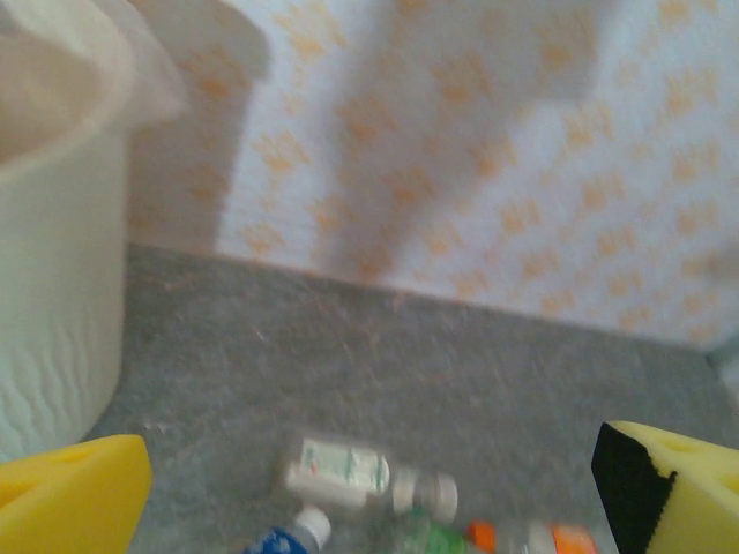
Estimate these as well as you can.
the white-labelled bottle at 348,471 vs pixel 584,276 nearer: the white-labelled bottle at 348,471
nearer to lens (pixel 416,507 / pixel 164,327): pixel 416,507
Euclidean pixel 118,125–pixel 584,276: 0.592 m
pixel 282,284 camera range: 0.562 m
